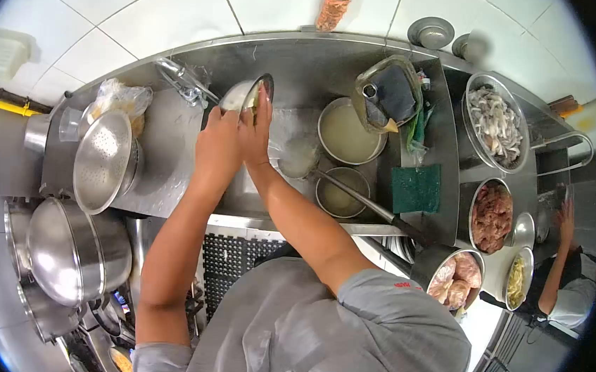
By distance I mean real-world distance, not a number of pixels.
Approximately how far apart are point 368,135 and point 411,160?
0.561ft

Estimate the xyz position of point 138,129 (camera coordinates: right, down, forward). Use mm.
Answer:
(-461, -164, 486)

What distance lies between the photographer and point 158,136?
1.667 feet

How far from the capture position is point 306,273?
1.150 ft

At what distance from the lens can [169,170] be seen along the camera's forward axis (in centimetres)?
49.5

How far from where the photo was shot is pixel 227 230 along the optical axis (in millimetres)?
1336

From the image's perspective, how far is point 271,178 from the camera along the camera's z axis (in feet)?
1.226

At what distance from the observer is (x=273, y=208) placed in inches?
14.51

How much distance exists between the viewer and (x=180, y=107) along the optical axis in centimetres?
51.6

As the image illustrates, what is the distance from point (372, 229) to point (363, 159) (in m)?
0.230

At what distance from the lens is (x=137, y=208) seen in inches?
19.58

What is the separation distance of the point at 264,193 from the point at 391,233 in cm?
30.8

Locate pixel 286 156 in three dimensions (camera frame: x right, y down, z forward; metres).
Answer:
(-0.033, -0.087, 0.646)

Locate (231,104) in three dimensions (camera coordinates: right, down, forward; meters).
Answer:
(-0.111, -0.138, 0.336)

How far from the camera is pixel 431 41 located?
0.303m
